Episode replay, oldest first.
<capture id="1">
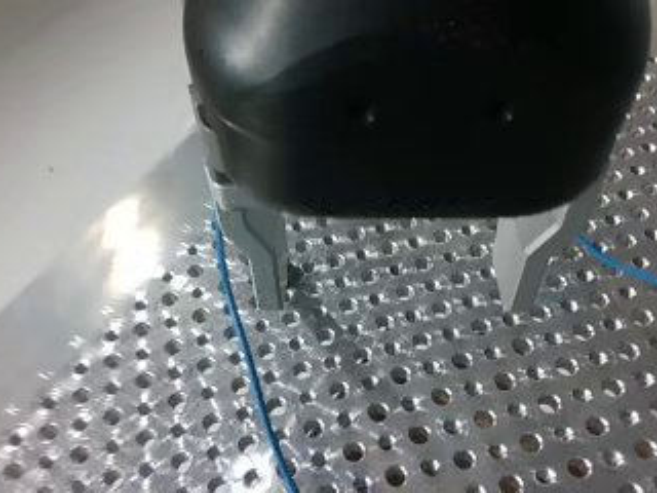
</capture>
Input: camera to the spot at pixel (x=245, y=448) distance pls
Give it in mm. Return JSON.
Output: {"value_mm": 263}
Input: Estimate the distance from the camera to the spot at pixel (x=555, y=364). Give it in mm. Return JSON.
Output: {"value_mm": 270}
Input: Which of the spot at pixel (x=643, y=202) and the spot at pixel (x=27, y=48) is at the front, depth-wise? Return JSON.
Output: {"value": "spot at pixel (x=643, y=202)"}
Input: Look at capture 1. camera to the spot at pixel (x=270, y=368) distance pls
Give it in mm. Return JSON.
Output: {"value_mm": 283}
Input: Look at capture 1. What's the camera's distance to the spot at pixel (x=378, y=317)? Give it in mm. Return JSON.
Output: {"value_mm": 294}
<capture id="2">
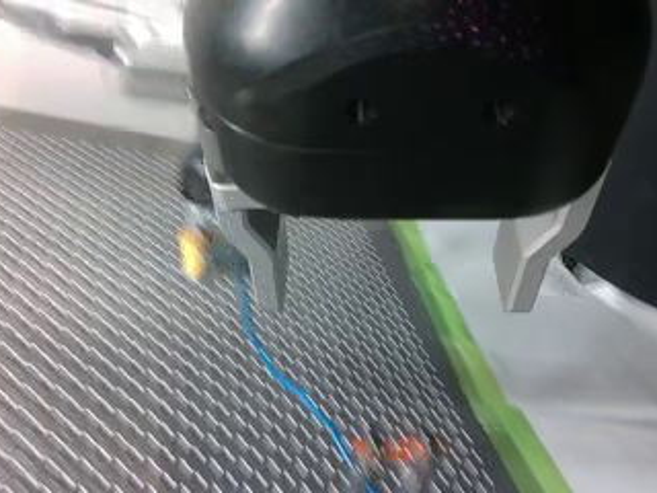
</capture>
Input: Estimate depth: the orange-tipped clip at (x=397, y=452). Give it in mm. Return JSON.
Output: {"value_mm": 473}
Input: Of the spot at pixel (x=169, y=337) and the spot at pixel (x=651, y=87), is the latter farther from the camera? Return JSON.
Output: {"value": true}
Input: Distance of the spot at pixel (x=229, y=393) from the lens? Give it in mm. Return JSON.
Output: {"value_mm": 477}
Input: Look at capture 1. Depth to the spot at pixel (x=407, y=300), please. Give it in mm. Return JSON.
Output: {"value_mm": 298}
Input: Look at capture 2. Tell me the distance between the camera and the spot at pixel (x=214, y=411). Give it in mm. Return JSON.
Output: {"value_mm": 458}
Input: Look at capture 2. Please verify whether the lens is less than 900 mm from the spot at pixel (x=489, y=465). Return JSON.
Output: {"value": true}
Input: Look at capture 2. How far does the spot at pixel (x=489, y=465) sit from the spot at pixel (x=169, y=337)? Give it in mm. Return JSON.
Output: {"value_mm": 277}
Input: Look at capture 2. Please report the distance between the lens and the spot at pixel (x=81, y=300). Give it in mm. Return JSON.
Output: {"value_mm": 517}
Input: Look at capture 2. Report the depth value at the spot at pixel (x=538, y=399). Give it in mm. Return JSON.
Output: {"value_mm": 581}
